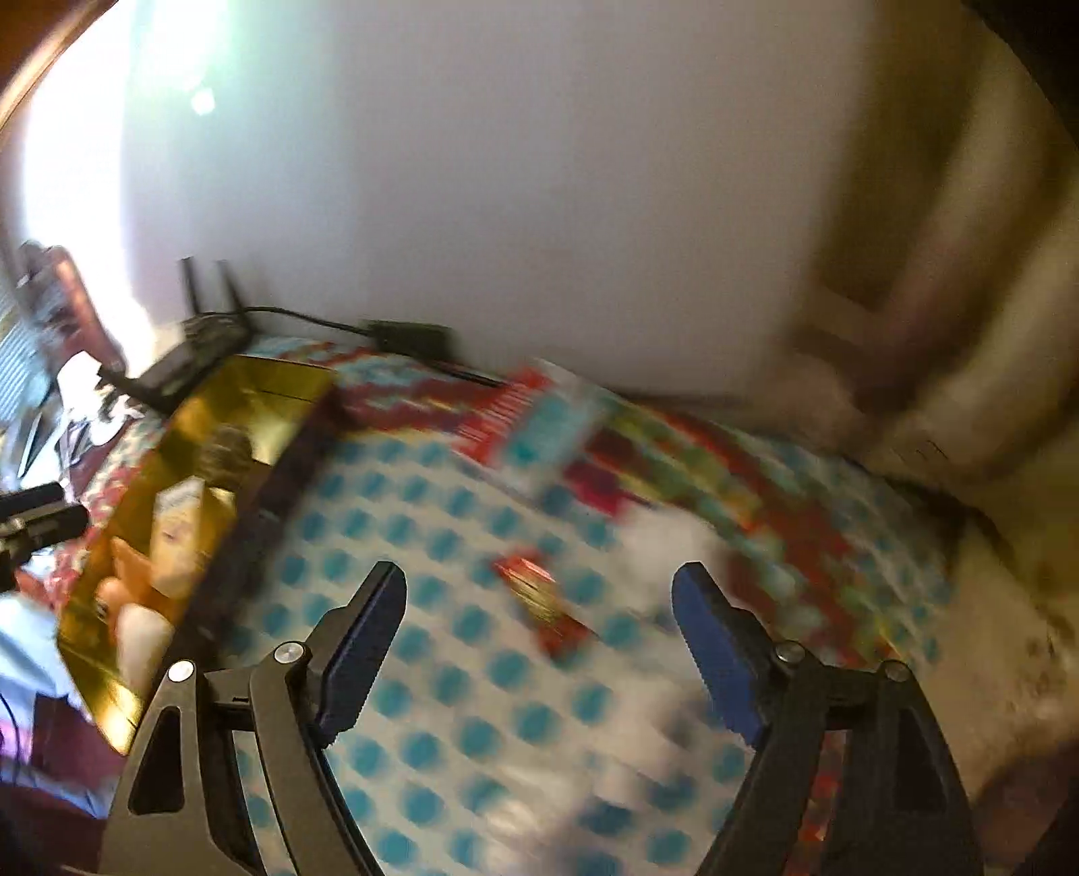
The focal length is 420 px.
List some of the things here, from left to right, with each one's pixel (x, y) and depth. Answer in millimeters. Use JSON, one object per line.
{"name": "black power adapter", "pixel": [424, 342], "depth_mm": 367}
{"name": "red candy wrapper", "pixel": [558, 633], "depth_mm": 207}

